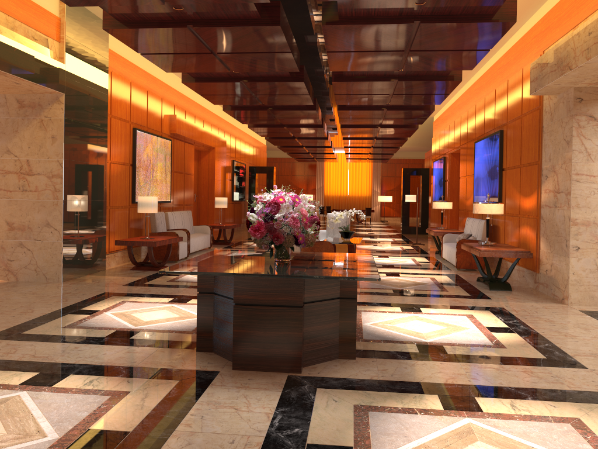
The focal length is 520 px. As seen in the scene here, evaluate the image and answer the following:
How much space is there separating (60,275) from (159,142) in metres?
4.38

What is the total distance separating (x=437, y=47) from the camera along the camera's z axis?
22.1 feet

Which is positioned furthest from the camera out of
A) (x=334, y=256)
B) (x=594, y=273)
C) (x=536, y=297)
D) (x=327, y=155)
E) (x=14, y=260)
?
(x=327, y=155)

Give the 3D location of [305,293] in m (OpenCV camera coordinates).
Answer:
(0.05, 0.68, 3.94)

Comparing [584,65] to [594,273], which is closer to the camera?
[584,65]

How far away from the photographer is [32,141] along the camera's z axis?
24.8 ft

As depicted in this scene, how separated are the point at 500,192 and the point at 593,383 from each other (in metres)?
6.02

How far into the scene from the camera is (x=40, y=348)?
4.32m

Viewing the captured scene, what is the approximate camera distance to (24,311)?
5626mm

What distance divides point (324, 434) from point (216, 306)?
1670 millimetres

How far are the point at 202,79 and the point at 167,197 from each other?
3.60 m

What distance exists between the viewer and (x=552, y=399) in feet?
11.1

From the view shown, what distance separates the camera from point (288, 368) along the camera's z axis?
12.5 ft

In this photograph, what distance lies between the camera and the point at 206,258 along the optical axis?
14.8 feet

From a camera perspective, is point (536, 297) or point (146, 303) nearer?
point (146, 303)

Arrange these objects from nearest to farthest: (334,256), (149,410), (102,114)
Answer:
(149,410) → (334,256) → (102,114)

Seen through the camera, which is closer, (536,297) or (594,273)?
(594,273)

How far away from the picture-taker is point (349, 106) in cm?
1168

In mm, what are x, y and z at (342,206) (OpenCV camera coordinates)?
(2630, 175, 31280)

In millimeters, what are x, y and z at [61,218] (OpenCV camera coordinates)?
(-3459, 212, 7521)

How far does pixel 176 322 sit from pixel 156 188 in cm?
625

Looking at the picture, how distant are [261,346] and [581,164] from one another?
4.89 m

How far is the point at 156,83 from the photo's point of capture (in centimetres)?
1114
